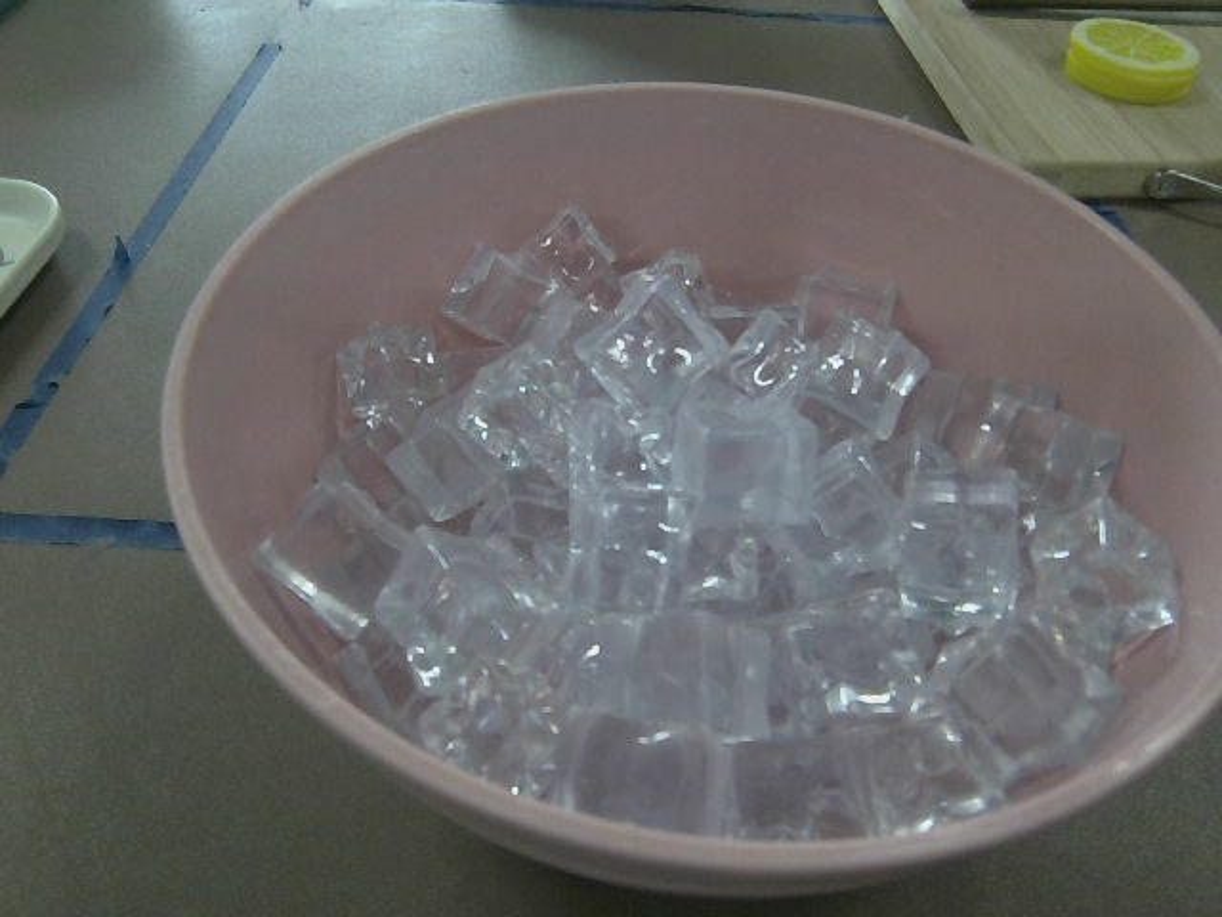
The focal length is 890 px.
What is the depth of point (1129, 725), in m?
0.141
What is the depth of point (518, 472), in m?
0.196
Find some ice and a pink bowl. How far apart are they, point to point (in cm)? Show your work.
Ice: pixel (957, 572), depth: about 17.0 cm
Pink bowl: pixel (778, 186), depth: about 24.8 cm
Gap in the image plane: about 10.0 cm
Depth gap = 24.8 - 17.0 = 7.8 cm
Distance = sqrt(gap in the image plane^2 + depth gap^2) = sqrt(10.0^2 + 7.8^2) = 12.7 cm
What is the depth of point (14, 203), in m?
0.346
